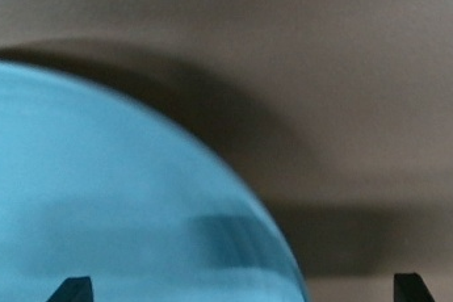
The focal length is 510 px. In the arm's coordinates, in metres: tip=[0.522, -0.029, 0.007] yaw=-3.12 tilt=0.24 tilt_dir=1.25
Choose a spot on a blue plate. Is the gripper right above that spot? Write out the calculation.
Blue plate: pixel (53, 226)
Spot straight below the gripper: (249, 262)
Error right in the picture ≈ -0.069 m
Error up in the picture ≈ 0.010 m
Picture right, in the arm's axes = (cos(yaw), sin(yaw)) = (cos(-3.12), sin(-3.12)) = (-1.000, -0.022)
Picture up, in the arm's axes = (-sin(yaw), cos(yaw)) = (0.022, -1.000)
Move = error right × picture right + error up × picture up = -0.069 × (-1.000, -0.022) + 0.010 × (0.022, -1.000) = (0.069, -0.008) m
Goal = tip + move = (0.522, -0.029) + (0.069, -0.008) = (0.591, -0.037) m
Distance to move = √(0.069² + (-0.008)²) = 0.069 m
Lined up (within 0.02 m)? 0.069 ≥ 0.02, so no
